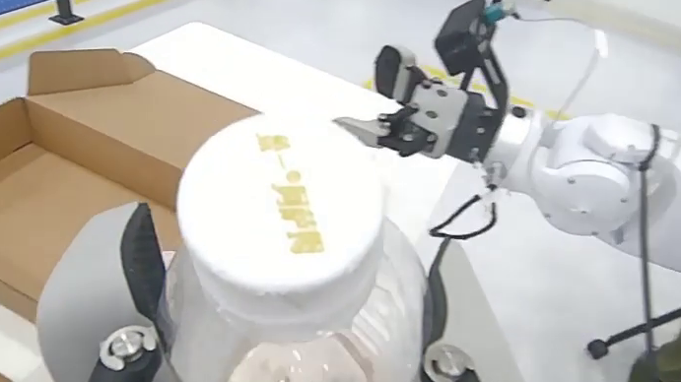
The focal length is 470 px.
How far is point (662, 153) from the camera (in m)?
0.38
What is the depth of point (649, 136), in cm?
38.7
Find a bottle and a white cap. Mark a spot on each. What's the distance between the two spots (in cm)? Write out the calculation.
Bottle: at (293, 290), depth ≈ 8.0 cm
White cap: at (280, 204), depth ≈ 8.7 cm
Difference in the image plane ≈ 1.6 cm
Depth difference = 8.7 - 8.0 = 0.7 cm
Distance = sqrt(difference in the image plane^2 + depth difference^2) = sqrt(1.6^2 + 0.7^2) = 1.7 cm
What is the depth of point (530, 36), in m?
3.61
